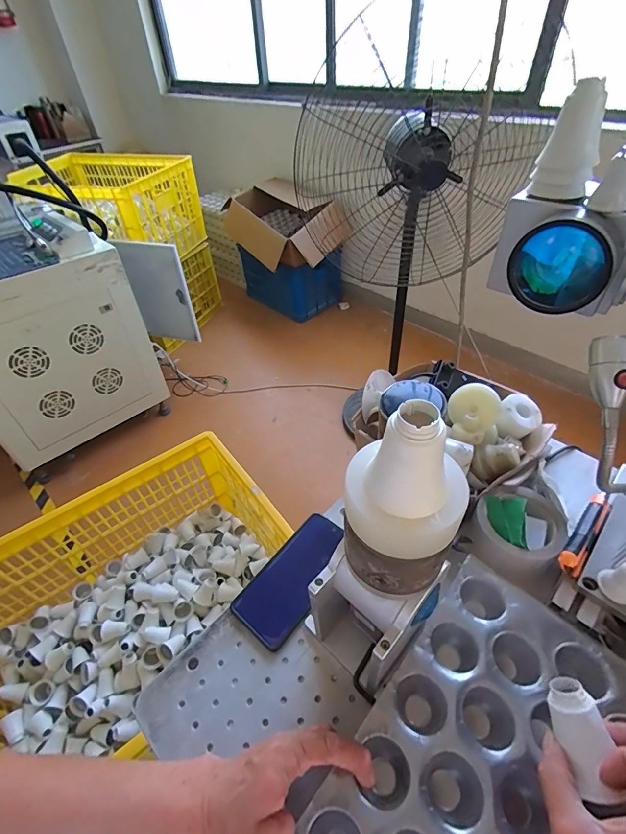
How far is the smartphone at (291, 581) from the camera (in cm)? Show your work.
Edge pixels: (340, 527), (250, 631)
Physical size across the view ≈ 16.8 cm
Apparent size = sqrt((340 - 250)^2 + (631 - 527)^2) = 138 px
Focal length ≈ 380 px
Distance from the camera = focal length * physical size / apparent size = 380 * 16.8 / 138 = 46.3 cm
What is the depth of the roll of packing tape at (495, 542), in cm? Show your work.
Edge pixels: (474, 508), (559, 554)
Physical size across the view ≈ 11.7 cm
Apparent size = sqrt((559 - 474)^2 + (554 - 508)^2) = 97 px
Distance from the camera = focal length * physical size / apparent size = 380 * 11.7 / 97 = 45.8 cm
